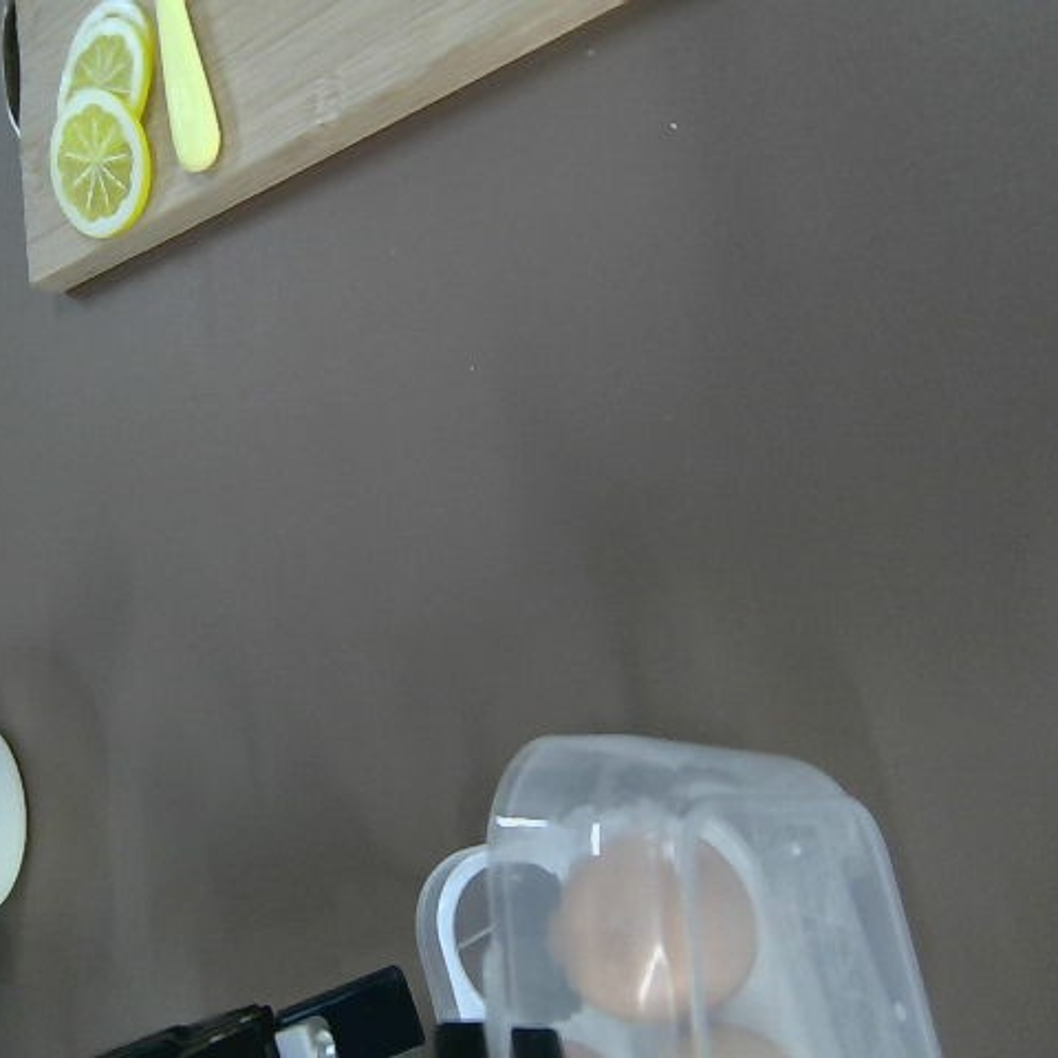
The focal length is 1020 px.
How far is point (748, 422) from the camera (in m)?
0.276
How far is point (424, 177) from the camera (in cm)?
34.7
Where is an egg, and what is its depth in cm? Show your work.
Position in the image: (620, 942)
Opposite edges: (552, 929), (754, 929)
Size in pixels = 754 - 552 = 202 px
True size ≈ 4.5 cm
Depth = focal length * true size / size in pixels = 1020 * 4.5 / 202 = 22.7 cm
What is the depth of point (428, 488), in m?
0.341
